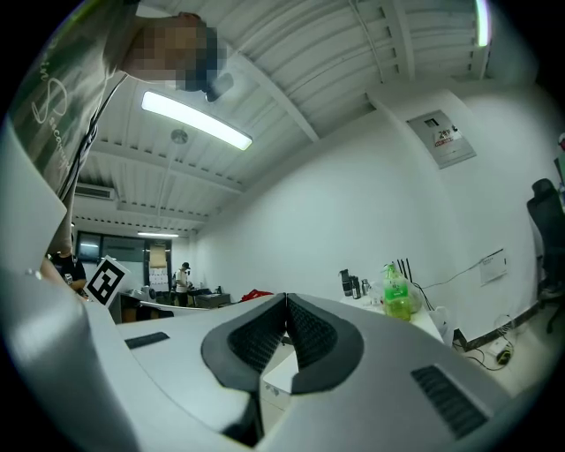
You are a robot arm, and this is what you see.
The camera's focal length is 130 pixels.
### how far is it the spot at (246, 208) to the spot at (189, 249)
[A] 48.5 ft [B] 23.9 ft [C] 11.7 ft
C

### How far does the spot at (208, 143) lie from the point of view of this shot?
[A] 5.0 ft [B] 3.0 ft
A

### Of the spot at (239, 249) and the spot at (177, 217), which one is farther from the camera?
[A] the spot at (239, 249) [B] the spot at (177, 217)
B

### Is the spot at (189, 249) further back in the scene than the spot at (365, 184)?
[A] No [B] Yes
B

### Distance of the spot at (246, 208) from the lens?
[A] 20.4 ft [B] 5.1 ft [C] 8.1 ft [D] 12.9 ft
C

